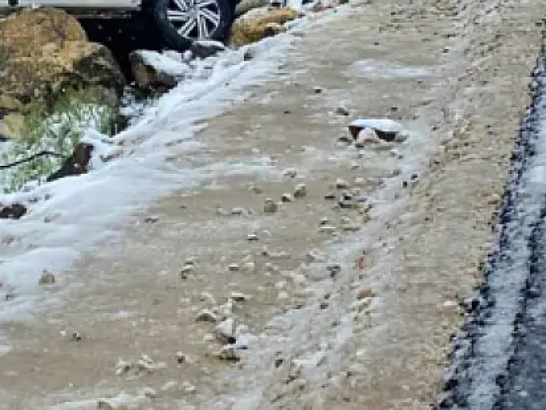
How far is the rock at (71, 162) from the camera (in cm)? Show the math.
Endpoints: (84, 141), (50, 181)
True span ≈ 25.4 cm
Span in pixels = √((84 − 50)² + (181 − 141)²) = 52 px
Focal length ≈ 1660 px
Distance from the camera = focal length × true span ÷ span in pixels = 1660 × 25.4 ÷ 52 = 810.8 cm
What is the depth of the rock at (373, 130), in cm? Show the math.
Endpoints: (347, 128), (402, 131)
True span ≈ 25.3 cm
Span in pixels = √((402 − 347)² + (131 − 128)²) = 55 px
Distance from the camera = focal length × true span ÷ span in pixels = 1660 × 25.3 ÷ 55 = 763.6 cm
